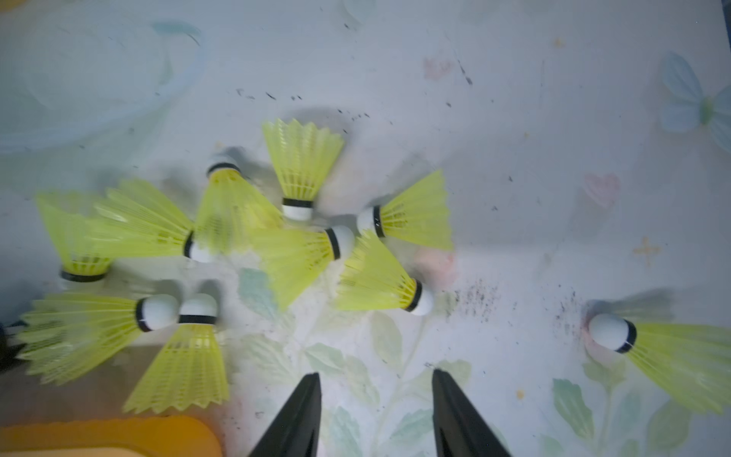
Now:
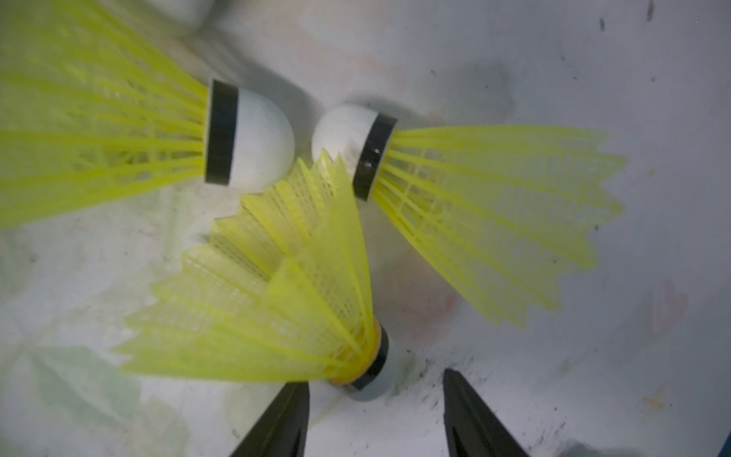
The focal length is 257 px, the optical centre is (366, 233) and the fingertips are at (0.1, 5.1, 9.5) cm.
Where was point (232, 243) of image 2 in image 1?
[347, 279]
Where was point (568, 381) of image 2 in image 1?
[557, 264]
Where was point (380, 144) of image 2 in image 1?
[377, 217]
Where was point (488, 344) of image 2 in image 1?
[485, 268]
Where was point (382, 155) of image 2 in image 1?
[380, 219]
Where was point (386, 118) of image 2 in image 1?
[376, 207]
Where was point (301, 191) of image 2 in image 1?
[362, 247]
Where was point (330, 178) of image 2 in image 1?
[369, 237]
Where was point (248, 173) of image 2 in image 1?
[345, 250]
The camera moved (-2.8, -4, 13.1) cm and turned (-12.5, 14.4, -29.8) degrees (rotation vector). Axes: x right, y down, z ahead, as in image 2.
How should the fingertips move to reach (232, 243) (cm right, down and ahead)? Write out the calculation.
In image 1: (347, 279)
Lens distortion: small, but non-square pixels can throw off triangulation
Depth ≈ 9.0 cm
Right of the camera = (x - centre x) × depth / focal length = (232 - 366) × 9.0 / 257 = -4.7 cm
Down from the camera = (y - centre y) × depth / focal length = (243 - 233) × 9.0 / 257 = 0.4 cm
From the fingertips = (right, down, depth) - fingertips = (-4.7, 0.4, 9.0) - (0.1, 5.1, 9.5) = (-4.8, -4.7, -0.5) cm
Is that point where the fingertips would close? no
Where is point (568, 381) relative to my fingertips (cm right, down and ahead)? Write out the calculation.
In image 1: (557, 264)
Lens distortion: small
Without the rotation = (557, 264) rotated by (12.5, -14.4, 29.8) degrees = (449, 272)
Shift in x = 449 - 568 = -119 px
Pixels from centre = 449 - 366 = 83 px
Depth = (focal length × move right - pixels from centre × move ahead) / shift = (257 × (-2.8) - 83 × 13.1) / (-119) = (-719.6 - 1087.3) / (-119) = -1806.9 / (-119) = 15.2 cm
Right of the camera ≈ 12.0 cm
Down from the camera ≈ 8.1 cm
From the fingertips = (right, down, depth) - fingertips = (12.0, 8.1, 15.2) - (0.1, 5.1, 9.5) = (11.9, 3.0, 5.7) cm
Is that point where the fingertips would close? no
